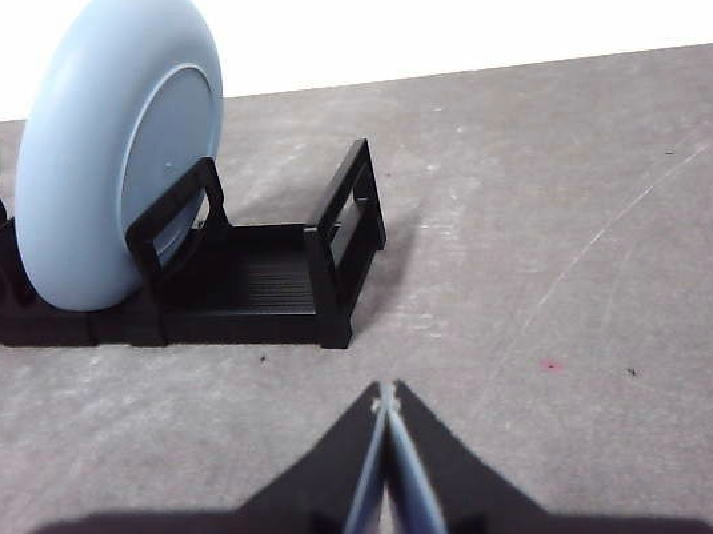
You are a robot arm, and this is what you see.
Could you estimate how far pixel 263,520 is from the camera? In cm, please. 5.7 centimeters or so.
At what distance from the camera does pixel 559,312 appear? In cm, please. Maybe 32.8 centimeters.
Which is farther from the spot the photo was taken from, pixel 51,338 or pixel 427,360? My answer is pixel 51,338.
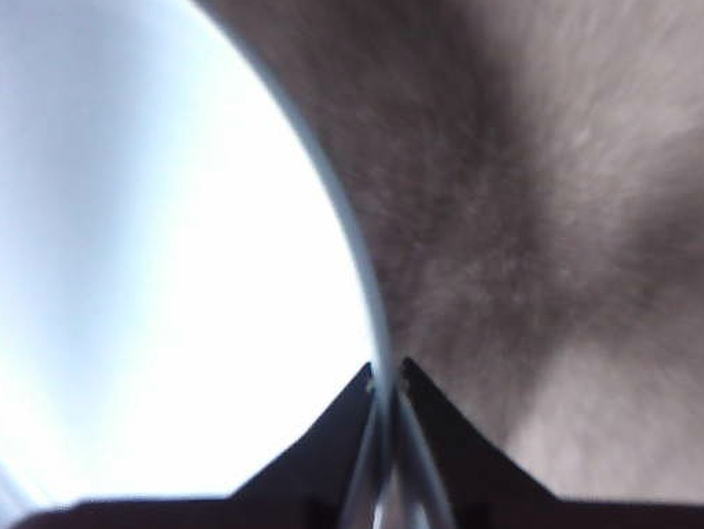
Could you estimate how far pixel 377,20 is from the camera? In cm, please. 15.5 centimeters or so.
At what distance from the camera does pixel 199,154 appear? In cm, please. Maybe 15.3 centimeters.
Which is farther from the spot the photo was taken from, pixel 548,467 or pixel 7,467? My answer is pixel 7,467.
